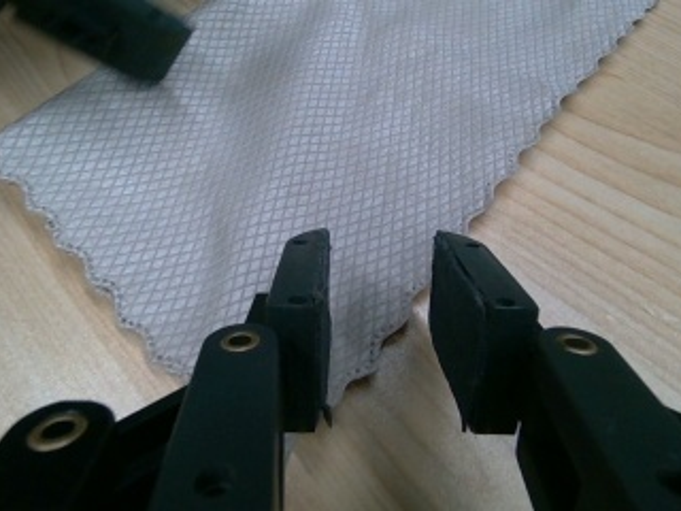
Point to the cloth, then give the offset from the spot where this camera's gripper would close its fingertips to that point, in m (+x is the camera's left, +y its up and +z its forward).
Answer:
(320, 128), offset (0.015, 0.043, 0.020)

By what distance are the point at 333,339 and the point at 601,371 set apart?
0.179ft

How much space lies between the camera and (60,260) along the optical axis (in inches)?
4.83

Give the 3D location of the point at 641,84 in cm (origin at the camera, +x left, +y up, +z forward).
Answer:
(-10.2, 5.8, 15.4)

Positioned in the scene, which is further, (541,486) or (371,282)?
(371,282)

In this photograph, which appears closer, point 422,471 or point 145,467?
point 145,467

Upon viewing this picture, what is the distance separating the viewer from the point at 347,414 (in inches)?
4.15

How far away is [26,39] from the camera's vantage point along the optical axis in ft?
0.57

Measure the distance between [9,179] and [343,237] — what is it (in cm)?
9.7

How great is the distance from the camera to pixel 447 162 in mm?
137

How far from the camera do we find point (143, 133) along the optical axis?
13.4cm

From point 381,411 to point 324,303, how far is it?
0.04 m

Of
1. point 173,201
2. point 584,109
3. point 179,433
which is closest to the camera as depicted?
point 179,433

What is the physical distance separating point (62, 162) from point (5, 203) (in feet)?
0.08

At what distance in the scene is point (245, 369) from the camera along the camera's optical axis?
0.210 ft

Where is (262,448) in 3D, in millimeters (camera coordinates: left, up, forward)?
(9, -21, 52)

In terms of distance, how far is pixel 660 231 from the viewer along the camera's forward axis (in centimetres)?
12.7

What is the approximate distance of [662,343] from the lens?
0.11 meters
